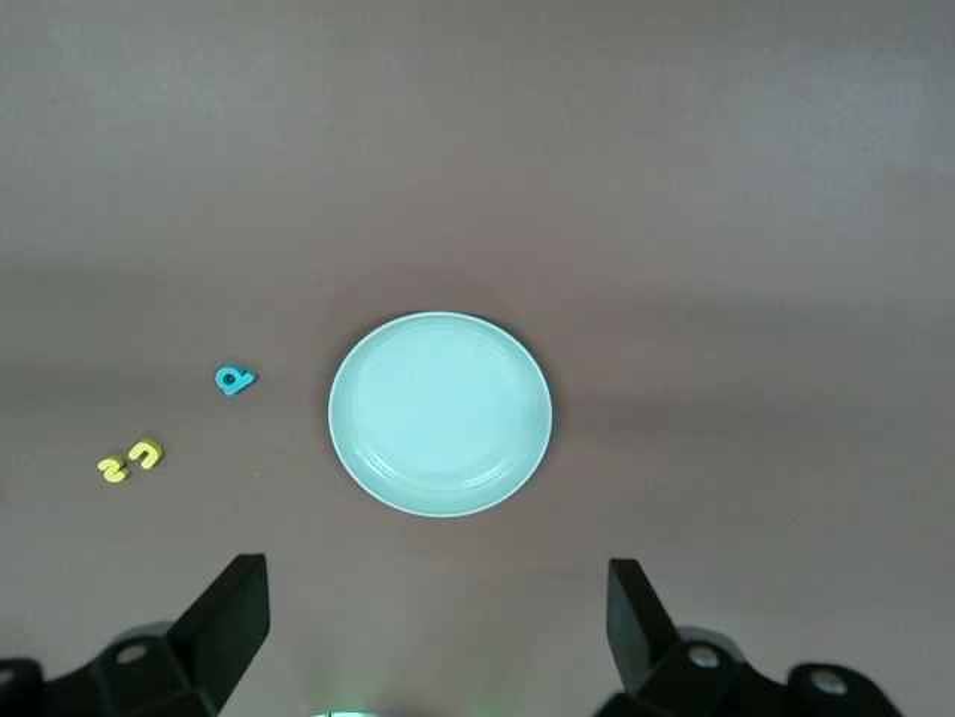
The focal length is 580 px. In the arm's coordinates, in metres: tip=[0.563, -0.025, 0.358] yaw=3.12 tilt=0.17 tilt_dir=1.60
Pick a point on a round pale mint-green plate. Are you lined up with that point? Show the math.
Round pale mint-green plate: at (439, 404)
Going straight down, the gripper lands at: (460, 318)
Gap right in the picture ≈ -0.021 m
Gap up in the picture ≈ -0.084 m
Picture right, in the arm's axes = (cos(yaw), sin(yaw)) = (cos(3.12), sin(3.12)) = (-1.000, 0.022)
Picture up, in the arm's axes = (-sin(yaw), cos(yaw)) = (-0.022, -1.000)
Move = gap right * picture right + gap up * picture up = -0.021 * (-1.000, 0.022) + (-0.084) * (-0.022, -1.000) = (0.023, 0.084) m
Target = tip + move = (0.563, -0.025) + (0.023, 0.084) = (0.586, 0.059) m
Length of the move = sqrt(0.023^2 + 0.084^2) = 0.087 m
Lined up (within 0.02 m)? 0.087 >= 0.02, so no
